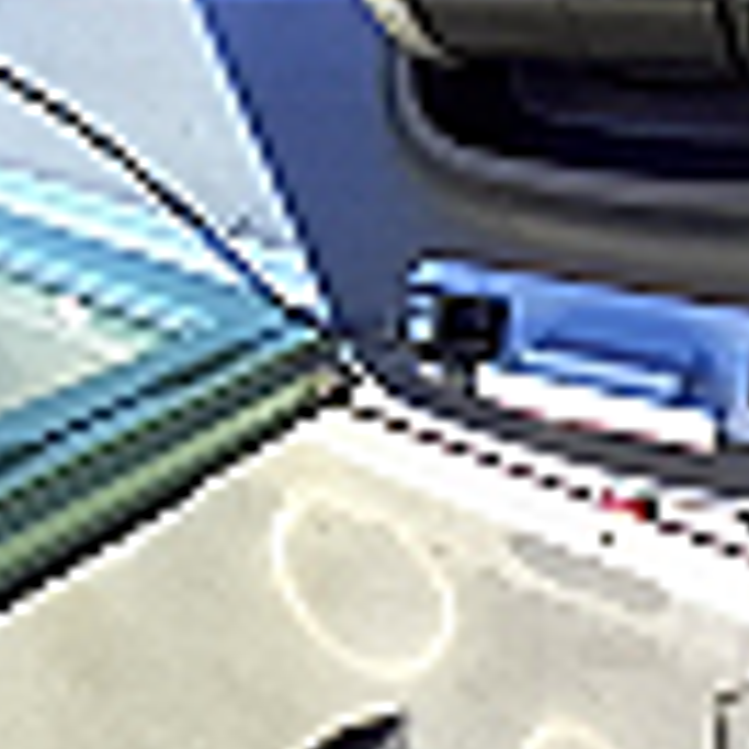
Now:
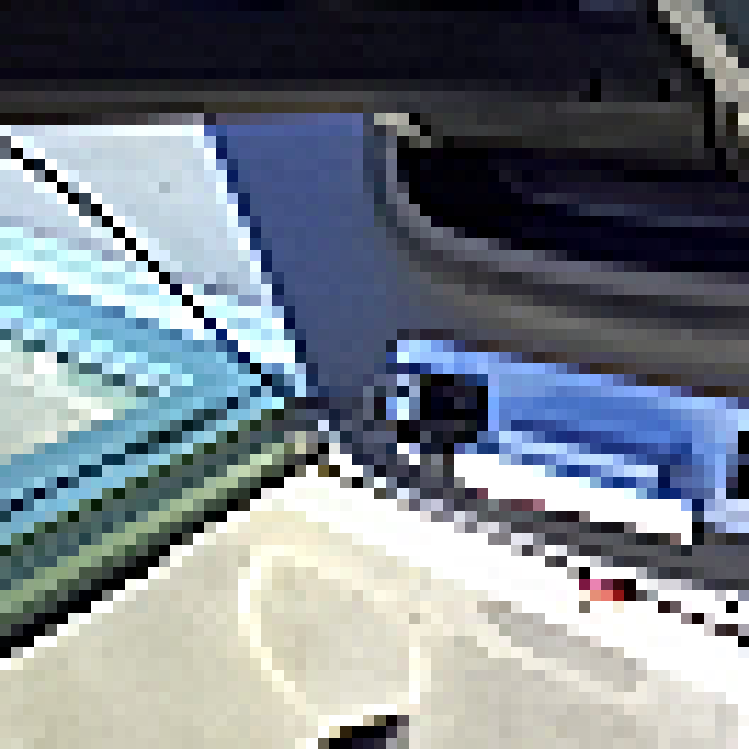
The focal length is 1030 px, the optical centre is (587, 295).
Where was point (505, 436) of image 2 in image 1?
[527, 355]
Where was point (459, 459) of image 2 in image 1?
[480, 377]
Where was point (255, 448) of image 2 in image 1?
[287, 380]
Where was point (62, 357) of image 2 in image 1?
[84, 300]
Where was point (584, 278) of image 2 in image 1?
[602, 190]
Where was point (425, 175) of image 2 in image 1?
[439, 93]
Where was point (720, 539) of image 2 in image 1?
[742, 448]
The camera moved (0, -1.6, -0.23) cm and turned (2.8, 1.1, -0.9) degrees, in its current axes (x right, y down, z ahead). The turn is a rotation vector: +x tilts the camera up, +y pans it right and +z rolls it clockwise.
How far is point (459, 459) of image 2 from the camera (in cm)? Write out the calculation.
In image 1: (480, 377)
Lens distortion: small
Corrected for the turn = (480, 377) rotated by (-2.8, -1.1, 0.9) degrees = (458, 426)
Disparity in y = 426 - 459 = -33 px
Pixels from centre = 426 - 295 = 131 px
Depth = (focal length * move down - pixels from centre * move ahead) / disparity = (1030 * (-1.6) - 131 * (-0.23)) / (-33) = (-1648 - (-30.13)) / (-33) = -1617.87 / (-33) = 49.0 cm
